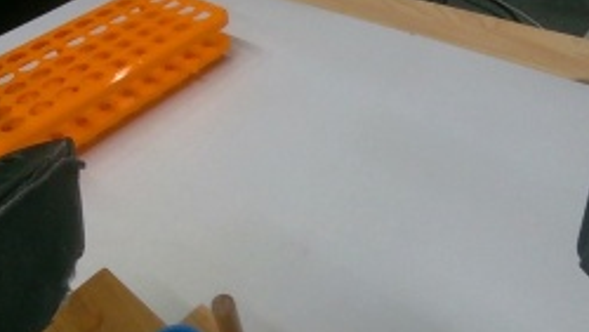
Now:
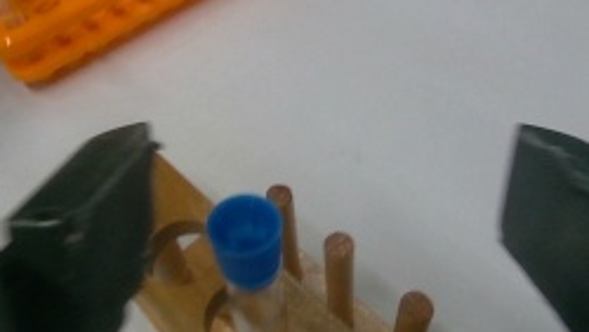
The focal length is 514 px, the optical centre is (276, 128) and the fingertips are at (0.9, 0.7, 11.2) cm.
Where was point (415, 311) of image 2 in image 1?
out of view
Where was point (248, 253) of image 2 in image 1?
out of view
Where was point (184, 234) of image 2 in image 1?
out of view
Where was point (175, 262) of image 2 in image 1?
out of view
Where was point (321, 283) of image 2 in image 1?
out of view
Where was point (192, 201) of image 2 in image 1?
[142, 318]
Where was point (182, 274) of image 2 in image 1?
out of view
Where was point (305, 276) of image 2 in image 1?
out of view
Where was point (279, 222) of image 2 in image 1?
out of view
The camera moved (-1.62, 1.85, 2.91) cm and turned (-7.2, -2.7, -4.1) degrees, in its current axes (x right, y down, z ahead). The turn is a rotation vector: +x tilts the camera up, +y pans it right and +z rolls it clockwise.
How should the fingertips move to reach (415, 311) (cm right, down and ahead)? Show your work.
Match in image 1: out of view, so can't triangulate
Depth ~ 14.5 cm
Right of the camera = (x - centre x) * depth / focal length = (415 - 276) * 14.5 / 514 = 3.9 cm
Down from the camera = (y - centre y) * depth / focal length = (311 - 128) * 14.5 / 514 = 5.2 cm
From the fingertips = (right, down, depth) - fingertips = (3.9, 5.2, 14.5) - (0.9, 0.7, 11.2) = (3.0, 4.5, 3.3) cm
If I closed now, would that point be between the fingertips? no
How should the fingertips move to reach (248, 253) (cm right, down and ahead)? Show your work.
Match in image 1: out of view, so can't triangulate
Depth ~ 10.4 cm
Right of the camera = (x - centre x) * depth / focal length = (248 - 276) * 10.4 / 514 = -0.6 cm
Down from the camera = (y - centre y) * depth / focal length = (253 - 128) * 10.4 / 514 = 2.5 cm
From the fingertips = (right, down, depth) - fingertips = (-0.6, 2.5, 10.4) - (0.9, 0.7, 11.2) = (-1.5, 1.8, -0.8) cm
If I closed now, would that point be between the fingertips? maybe
